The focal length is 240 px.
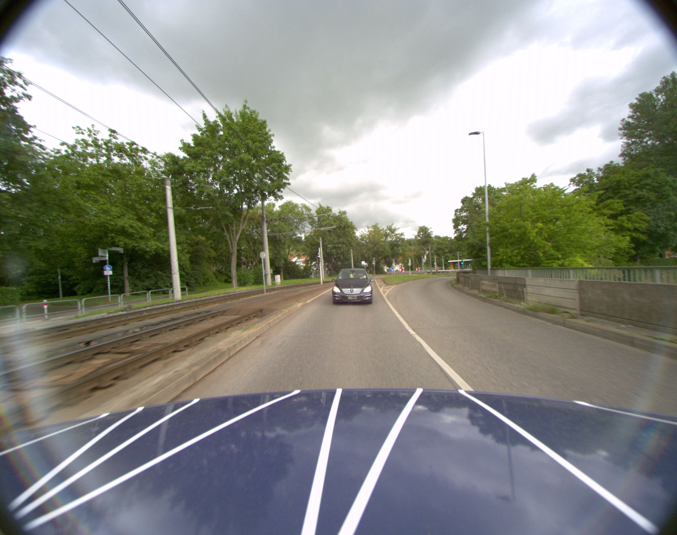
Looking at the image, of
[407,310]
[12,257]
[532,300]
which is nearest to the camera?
[532,300]

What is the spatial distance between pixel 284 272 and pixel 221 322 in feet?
126

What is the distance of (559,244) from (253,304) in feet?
53.9

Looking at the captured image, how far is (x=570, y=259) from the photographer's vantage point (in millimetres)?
12606

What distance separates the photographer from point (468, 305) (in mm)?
10791

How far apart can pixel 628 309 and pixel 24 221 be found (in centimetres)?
1864

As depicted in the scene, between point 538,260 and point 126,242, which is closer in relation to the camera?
point 538,260

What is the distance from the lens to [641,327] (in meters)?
4.48

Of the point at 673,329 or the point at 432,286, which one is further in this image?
the point at 432,286

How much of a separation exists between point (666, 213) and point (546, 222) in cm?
4024

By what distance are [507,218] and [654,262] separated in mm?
51160

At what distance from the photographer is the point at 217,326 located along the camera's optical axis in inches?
294

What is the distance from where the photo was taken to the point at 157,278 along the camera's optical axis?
21.7 meters

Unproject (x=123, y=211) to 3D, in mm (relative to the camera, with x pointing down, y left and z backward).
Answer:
(-4381, 16347, -17948)

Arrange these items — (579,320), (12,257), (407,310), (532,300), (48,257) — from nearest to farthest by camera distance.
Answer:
(579,320)
(532,300)
(407,310)
(12,257)
(48,257)

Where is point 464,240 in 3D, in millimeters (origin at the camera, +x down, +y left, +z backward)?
(-3447, -14242, -27280)

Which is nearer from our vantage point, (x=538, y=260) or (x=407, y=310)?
(x=407, y=310)

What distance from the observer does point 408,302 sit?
12.3 metres

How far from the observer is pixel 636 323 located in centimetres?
460

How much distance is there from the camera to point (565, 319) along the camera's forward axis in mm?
6290

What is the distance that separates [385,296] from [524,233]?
8.34 meters

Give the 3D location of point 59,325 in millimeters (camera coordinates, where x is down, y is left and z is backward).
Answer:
(2274, 11619, -9843)

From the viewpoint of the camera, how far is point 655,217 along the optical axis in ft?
112
